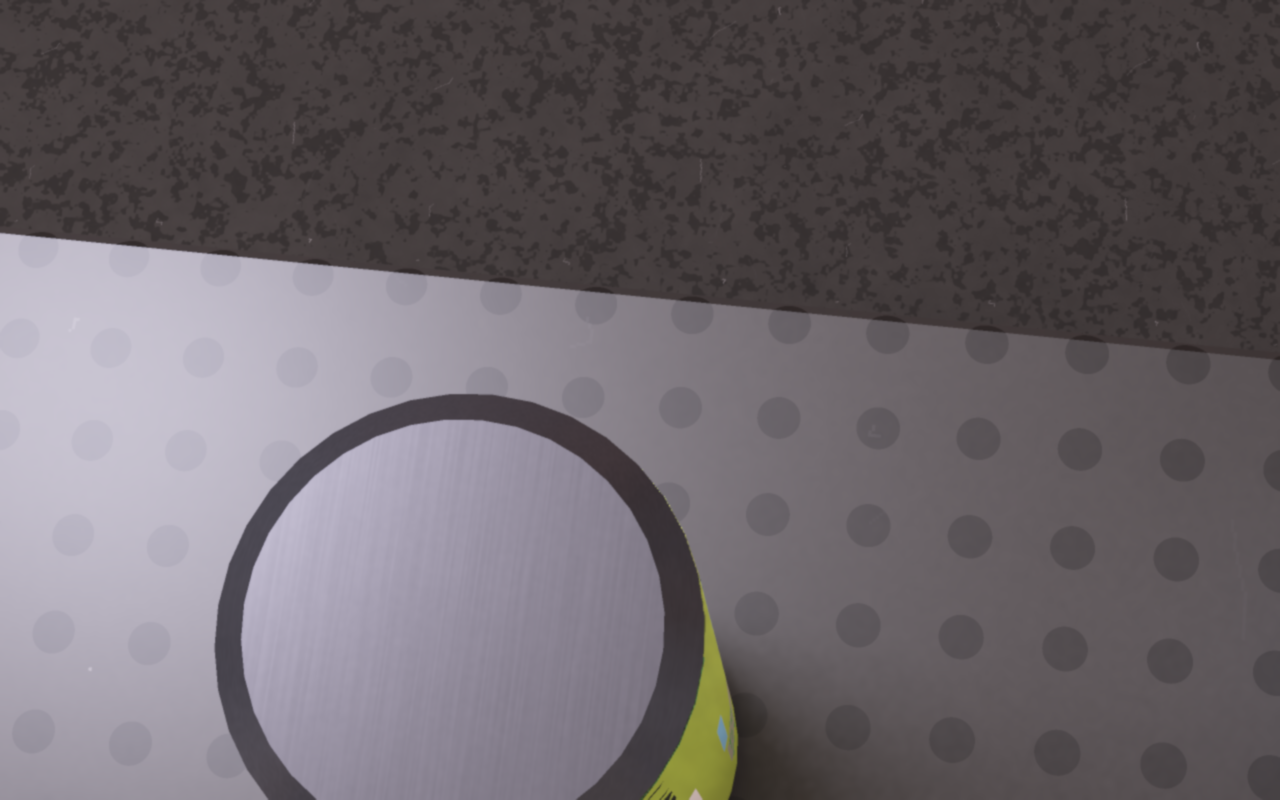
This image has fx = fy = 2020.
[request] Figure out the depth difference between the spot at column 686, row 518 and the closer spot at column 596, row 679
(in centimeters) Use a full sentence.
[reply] The depth gap between the spot at column 596, row 679 and the farther spot at column 686, row 518 is 14.1 centimetres.
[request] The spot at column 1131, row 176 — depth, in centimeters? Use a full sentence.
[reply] The spot at column 1131, row 176 lies at roughly 103.7 centimetres from the camera.
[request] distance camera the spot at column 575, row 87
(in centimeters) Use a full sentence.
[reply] The estimated depth of the spot at column 575, row 87 from the camera is 107.3 centimetres.
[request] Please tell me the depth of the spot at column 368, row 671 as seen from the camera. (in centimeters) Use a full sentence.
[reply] In this image, the depth of the spot at column 368, row 671 is roughly 21.2 centimetres.
